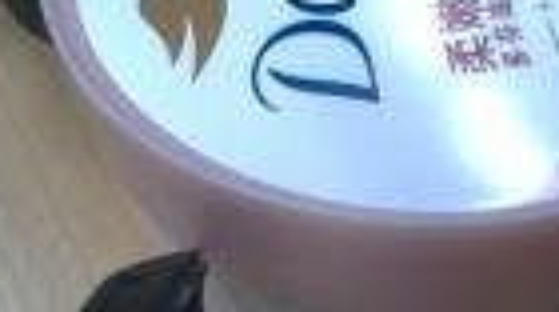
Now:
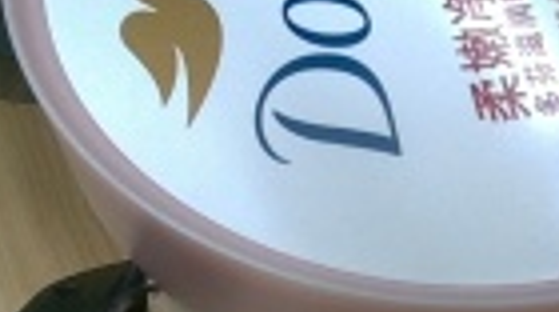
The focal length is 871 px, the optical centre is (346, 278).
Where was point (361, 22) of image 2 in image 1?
moved
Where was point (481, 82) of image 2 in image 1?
moved
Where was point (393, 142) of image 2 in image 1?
moved
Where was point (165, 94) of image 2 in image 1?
moved
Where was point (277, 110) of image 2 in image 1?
moved
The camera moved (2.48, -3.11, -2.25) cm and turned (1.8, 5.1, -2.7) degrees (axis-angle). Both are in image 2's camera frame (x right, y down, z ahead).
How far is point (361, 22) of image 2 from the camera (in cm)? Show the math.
Match in image 1: it moved, so can't triangulate
Estimated depth ~ 7.7 cm
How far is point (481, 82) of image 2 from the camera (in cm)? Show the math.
Match in image 1: it moved, so can't triangulate
Estimated depth ~ 7.4 cm
